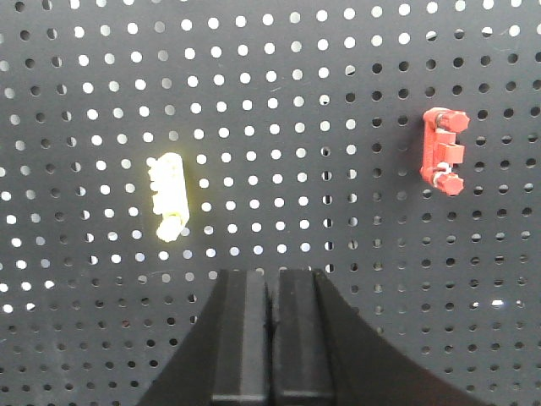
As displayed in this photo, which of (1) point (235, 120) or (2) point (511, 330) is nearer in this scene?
(1) point (235, 120)

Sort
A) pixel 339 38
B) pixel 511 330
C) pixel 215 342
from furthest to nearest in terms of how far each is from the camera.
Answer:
pixel 511 330 > pixel 339 38 > pixel 215 342

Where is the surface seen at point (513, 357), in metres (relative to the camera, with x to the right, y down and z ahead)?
(0.177, 0.122, 0.308)

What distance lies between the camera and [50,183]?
0.28 m

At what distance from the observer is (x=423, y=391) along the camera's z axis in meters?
0.06

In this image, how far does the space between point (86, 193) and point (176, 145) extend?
6.8 centimetres

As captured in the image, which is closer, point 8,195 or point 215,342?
point 215,342

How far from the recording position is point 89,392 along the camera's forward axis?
31.2 cm

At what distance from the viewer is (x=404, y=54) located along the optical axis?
256 mm

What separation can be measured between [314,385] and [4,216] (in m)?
0.28

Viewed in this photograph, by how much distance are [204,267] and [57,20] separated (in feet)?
0.58

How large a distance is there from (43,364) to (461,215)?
12.33 inches

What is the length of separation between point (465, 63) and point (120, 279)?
266mm

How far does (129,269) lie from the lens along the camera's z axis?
0.947 feet

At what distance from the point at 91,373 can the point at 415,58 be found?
1.019 ft

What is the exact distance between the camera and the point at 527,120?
26.7 cm

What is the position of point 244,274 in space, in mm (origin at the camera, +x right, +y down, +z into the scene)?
(-7, 21, 106)

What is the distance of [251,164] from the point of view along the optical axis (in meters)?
0.27

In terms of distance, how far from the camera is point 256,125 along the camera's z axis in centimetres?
26.5

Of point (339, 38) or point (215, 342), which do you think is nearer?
point (215, 342)

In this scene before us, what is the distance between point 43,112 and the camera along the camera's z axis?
26.4 centimetres

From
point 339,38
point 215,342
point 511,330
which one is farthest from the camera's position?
point 511,330

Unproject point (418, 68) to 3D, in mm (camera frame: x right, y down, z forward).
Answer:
(90, -75, 258)
